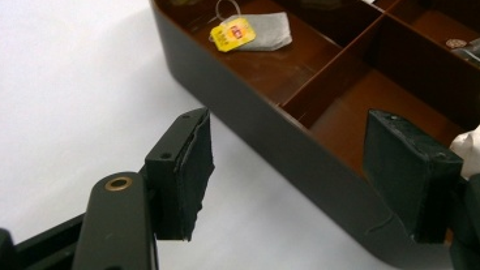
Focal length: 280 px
How broad is the yellow tag at [234, 33]? Roughly is fine.
32mm
When you look at this picture and think about how far things are from the camera, which would you say is nearer, the brown four-part tray at [368, 59] or the small white paper sachet at [478, 145]?
the small white paper sachet
What's the distance to the yellow tag at [234, 33] from the camera position? Roughly is fine.
232mm
